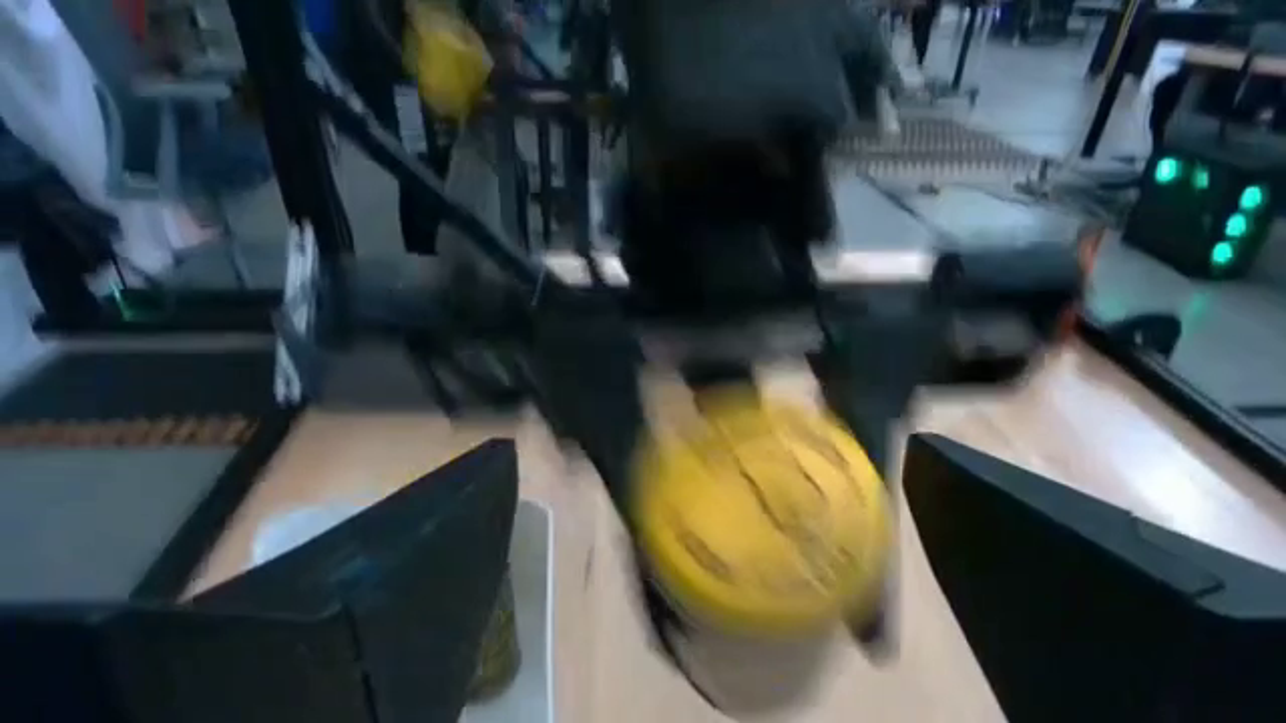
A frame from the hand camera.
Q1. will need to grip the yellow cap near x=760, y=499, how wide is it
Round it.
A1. 5 centimetres

